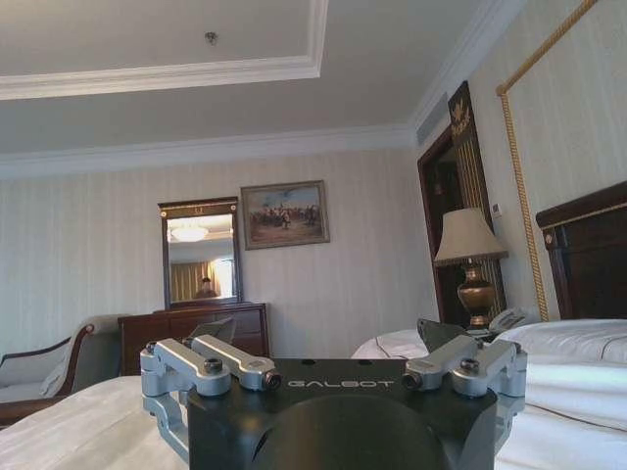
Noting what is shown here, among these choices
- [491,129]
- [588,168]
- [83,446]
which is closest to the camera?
[83,446]

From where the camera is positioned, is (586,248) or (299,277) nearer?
(586,248)

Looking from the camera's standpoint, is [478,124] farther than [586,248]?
Yes

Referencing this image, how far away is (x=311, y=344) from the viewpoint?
3273mm

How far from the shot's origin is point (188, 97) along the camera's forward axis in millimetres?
2790

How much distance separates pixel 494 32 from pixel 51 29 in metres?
2.517

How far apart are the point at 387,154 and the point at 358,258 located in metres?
1.029

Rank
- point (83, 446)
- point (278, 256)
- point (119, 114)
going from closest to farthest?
1. point (83, 446)
2. point (119, 114)
3. point (278, 256)

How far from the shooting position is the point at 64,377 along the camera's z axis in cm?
254.8

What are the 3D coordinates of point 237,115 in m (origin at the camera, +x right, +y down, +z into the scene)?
(-0.574, -1.002, 3.117)

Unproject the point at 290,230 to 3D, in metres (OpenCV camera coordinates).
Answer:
(-0.158, -0.065, 3.425)

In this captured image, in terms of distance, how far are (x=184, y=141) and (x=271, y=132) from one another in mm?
795

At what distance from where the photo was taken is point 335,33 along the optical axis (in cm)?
230.1

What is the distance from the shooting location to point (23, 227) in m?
3.335

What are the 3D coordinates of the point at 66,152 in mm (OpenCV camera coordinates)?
(-2173, -771, 3420)

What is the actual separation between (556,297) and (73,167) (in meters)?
3.785

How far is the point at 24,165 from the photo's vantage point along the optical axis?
3431 mm

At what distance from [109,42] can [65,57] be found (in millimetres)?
337

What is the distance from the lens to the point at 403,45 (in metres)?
2.464

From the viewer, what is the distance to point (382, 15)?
2.184 m

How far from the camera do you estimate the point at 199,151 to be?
138.38 inches

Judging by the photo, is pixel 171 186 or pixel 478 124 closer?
pixel 478 124

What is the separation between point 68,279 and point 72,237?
1.207 feet
